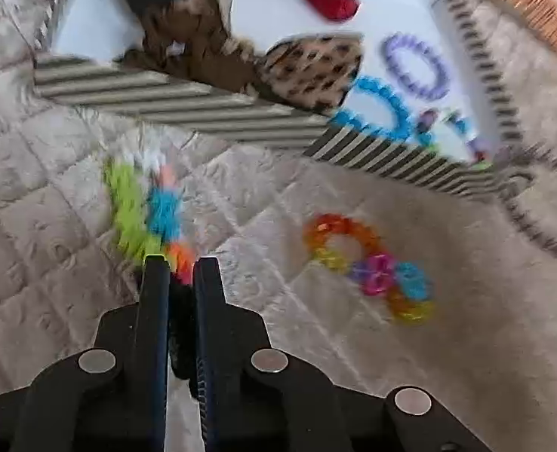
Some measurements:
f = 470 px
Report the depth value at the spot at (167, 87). 0.197 metres
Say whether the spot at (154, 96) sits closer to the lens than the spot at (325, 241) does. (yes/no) yes
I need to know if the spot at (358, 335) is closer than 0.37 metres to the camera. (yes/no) yes
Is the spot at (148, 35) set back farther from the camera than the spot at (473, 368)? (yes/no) no
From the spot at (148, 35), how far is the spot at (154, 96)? 0.034 metres
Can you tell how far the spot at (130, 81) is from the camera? 0.193 metres
